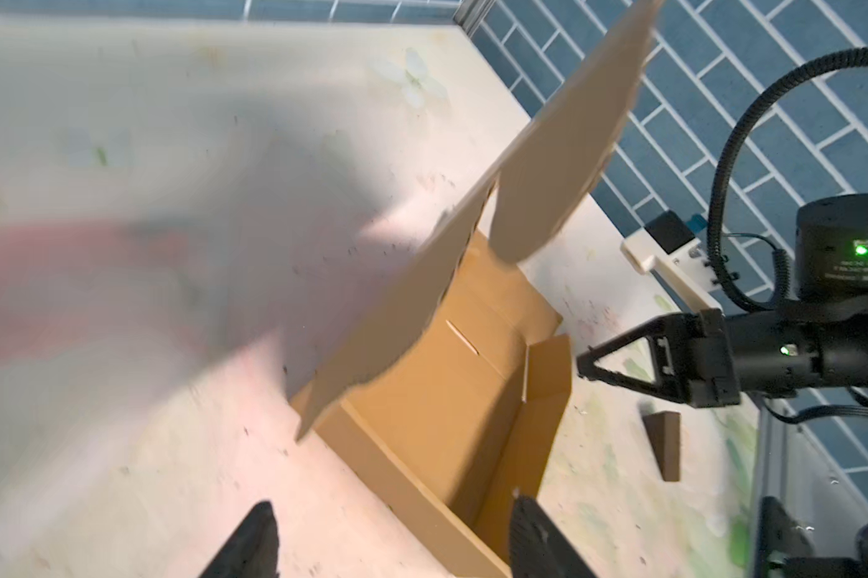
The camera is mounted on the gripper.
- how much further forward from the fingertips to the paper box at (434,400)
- 182 mm.
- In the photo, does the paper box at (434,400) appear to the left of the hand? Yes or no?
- No.
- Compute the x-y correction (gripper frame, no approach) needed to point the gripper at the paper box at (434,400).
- Right 31 mm; down 142 mm.
